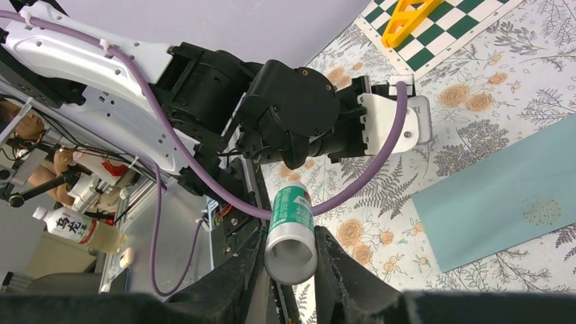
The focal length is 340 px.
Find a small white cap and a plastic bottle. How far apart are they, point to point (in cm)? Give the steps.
Small white cap: at (39, 213), depth ≈ 84.7 cm
Plastic bottle: at (71, 225), depth ≈ 86.7 cm
Offset across the image ≈ 7.6 cm
Depth offset = 86.7 − 84.7 = 2.0 cm
Straight-line distance = √(offset across the image² + depth offset²) = √(7.6² + 2.0²) = 7.9 cm
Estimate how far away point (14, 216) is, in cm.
210.1
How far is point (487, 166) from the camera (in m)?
0.383
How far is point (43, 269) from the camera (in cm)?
214.6
